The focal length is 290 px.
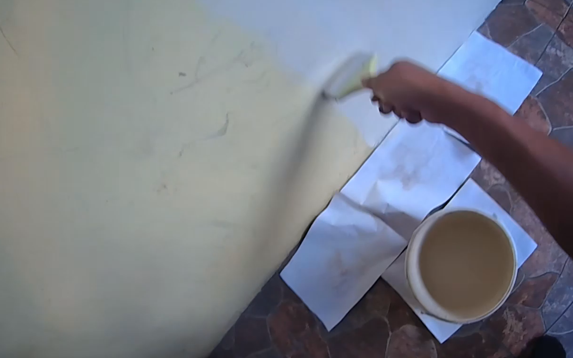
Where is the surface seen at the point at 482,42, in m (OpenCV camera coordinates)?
(0.485, -0.381, 0.568)

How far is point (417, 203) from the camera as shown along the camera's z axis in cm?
57.7

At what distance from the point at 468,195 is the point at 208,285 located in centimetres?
62.9

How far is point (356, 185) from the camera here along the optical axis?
0.680 metres

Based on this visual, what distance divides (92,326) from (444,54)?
3.415 feet

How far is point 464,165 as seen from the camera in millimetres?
551

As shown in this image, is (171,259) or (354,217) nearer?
(171,259)

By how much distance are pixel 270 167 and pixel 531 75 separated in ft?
2.123

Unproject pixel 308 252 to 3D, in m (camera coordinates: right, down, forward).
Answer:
(0.055, 0.185, 0.720)

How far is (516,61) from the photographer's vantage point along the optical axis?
0.504 metres

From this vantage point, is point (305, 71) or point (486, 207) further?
point (486, 207)

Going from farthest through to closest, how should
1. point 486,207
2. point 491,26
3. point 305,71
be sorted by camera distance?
point 491,26 → point 486,207 → point 305,71

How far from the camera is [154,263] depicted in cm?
48.7

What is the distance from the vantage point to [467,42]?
1.931 feet

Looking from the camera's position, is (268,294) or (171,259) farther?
(268,294)

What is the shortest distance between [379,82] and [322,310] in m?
0.560

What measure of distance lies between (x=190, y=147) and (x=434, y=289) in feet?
1.637

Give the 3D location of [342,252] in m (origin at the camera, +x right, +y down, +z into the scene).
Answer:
(0.133, 0.173, 0.663)

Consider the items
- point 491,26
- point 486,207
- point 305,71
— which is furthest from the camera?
point 491,26

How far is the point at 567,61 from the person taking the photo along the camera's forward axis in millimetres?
416

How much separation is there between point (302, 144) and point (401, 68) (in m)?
0.254

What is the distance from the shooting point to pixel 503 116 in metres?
0.211

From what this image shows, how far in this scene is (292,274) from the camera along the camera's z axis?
744mm
